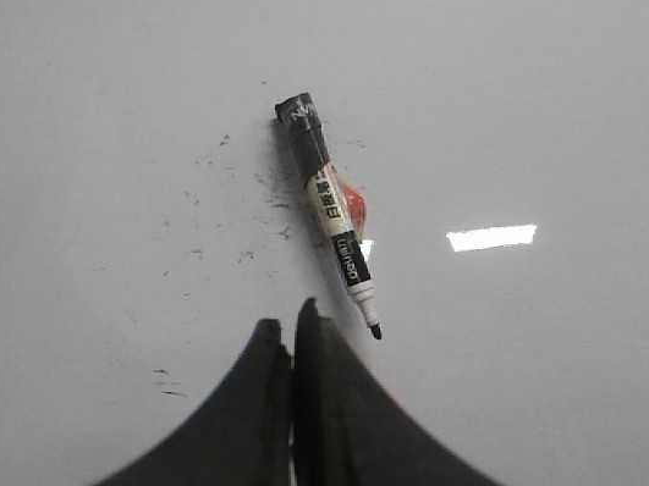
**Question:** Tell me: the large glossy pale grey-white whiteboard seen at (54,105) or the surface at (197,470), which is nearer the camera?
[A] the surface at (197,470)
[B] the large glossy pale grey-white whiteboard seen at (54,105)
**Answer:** [A] the surface at (197,470)

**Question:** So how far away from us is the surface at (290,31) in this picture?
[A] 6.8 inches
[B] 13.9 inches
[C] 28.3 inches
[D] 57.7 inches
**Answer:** [B] 13.9 inches

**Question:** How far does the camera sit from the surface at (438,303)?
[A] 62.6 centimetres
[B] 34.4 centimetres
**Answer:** [B] 34.4 centimetres

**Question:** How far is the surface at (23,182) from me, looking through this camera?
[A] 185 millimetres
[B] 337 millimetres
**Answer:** [B] 337 millimetres

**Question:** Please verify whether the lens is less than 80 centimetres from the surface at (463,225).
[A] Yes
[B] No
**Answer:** [A] Yes

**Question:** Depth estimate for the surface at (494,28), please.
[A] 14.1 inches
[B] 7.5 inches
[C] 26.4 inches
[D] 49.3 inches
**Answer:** [A] 14.1 inches

